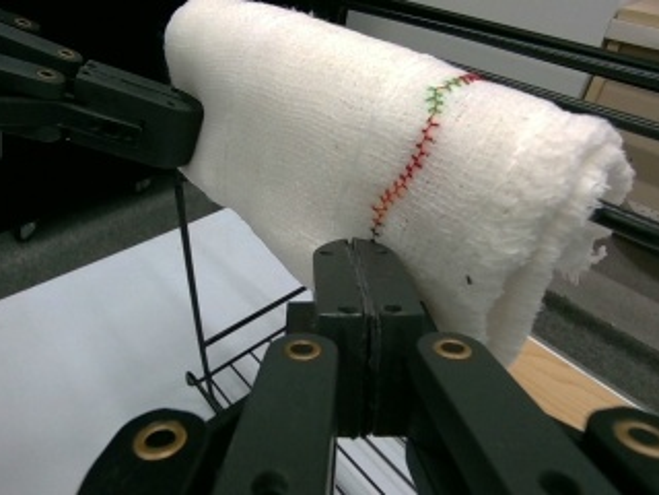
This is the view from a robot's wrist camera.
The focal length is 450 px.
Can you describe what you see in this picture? A folded white cloth with a line of red and green stitching hangs over a black wire rack, with black gripper fingers in front of it and another black robot gripper touching it at the left.
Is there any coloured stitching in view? Yes, there is.
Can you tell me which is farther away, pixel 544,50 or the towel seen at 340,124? Pixel 544,50
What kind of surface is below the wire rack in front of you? The rack is above a plain, smooth white surface.
